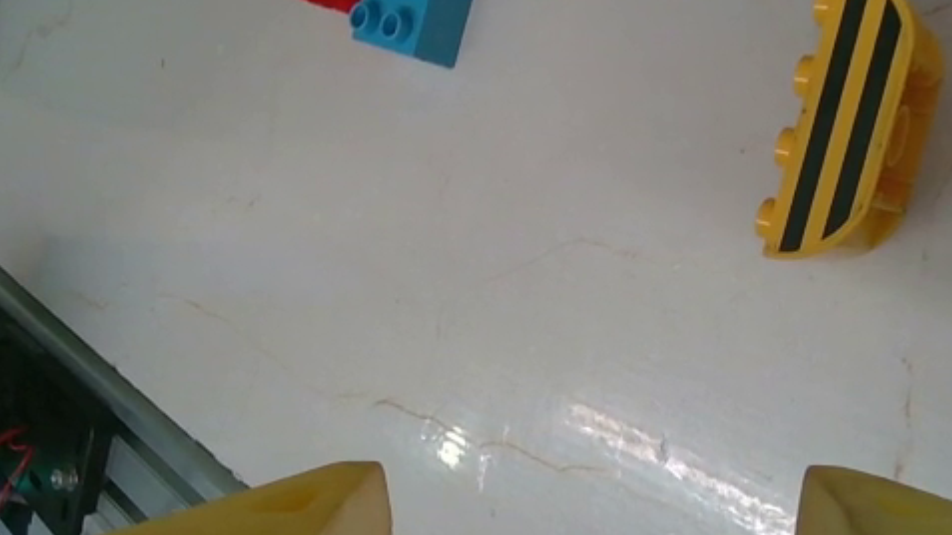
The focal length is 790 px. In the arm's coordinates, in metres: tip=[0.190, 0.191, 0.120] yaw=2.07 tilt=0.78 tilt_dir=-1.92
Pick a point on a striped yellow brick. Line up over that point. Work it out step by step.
Striped yellow brick: pixel (847, 110)
Going straight down, the gripper lands at: (845, 399)
Error right in the picture ≈ 0.011 m
Error up in the picture ≈ 0.061 m
Picture right, in the arm's axes = (cos(yaw), sin(yaw)) = (cos(2.07), sin(2.07)) = (-0.479, 0.878)
Picture up, in the arm's axes = (-sin(yaw), cos(yaw)) = (-0.878, -0.479)
Move = error right * picture right + error up * picture up = 0.011 * (-0.479, 0.878) + 0.061 * (-0.878, -0.479) = (-0.059, -0.020) m
Target = tip + move = (0.190, 0.191) + (-0.059, -0.020) = (0.131, 0.171) m
Distance to move = sqrt((-0.059)^2 + (-0.020)^2) = 0.062 m
Lined up to begin with (within 0.02 m)? 0.062 >= 0.02, so no
